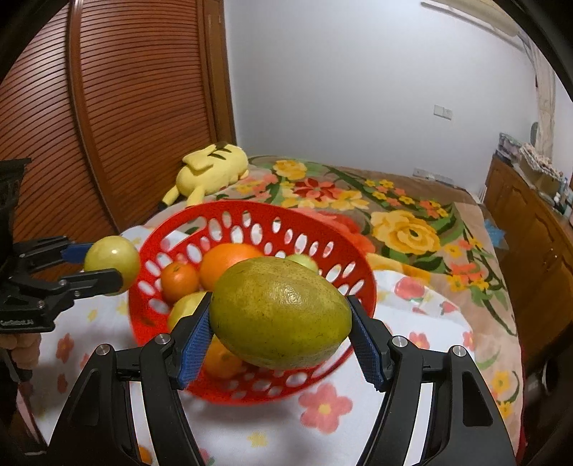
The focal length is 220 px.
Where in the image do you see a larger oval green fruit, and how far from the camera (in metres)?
(281, 323), 0.082 metres

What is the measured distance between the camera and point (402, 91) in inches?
49.73

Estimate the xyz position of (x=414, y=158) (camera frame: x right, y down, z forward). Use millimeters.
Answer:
(1163, -677, 1572)

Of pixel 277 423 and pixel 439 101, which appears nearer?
pixel 277 423

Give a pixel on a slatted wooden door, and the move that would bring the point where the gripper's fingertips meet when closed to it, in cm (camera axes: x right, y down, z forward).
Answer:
[143, 108], offset (-55.8, -56.0, 52.4)

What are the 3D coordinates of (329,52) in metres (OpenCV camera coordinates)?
(0.391, -1.490, 1.281)

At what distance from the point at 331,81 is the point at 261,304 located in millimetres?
1943

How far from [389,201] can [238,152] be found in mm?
783

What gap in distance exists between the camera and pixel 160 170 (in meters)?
0.85

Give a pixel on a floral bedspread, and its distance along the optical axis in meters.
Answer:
(412, 222), 0.815 meters

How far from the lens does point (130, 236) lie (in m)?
0.39

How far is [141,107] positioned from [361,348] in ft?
3.27

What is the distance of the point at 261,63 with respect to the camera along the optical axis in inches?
60.60

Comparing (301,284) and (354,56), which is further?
(354,56)

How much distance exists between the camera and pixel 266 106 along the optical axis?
182.5 cm

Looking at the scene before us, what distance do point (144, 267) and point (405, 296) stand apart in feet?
1.61

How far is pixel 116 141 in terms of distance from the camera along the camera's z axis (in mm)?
598

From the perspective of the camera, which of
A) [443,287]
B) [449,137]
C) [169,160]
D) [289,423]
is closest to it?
[289,423]

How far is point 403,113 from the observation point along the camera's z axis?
4.524ft

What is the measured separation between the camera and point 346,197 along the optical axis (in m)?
0.98
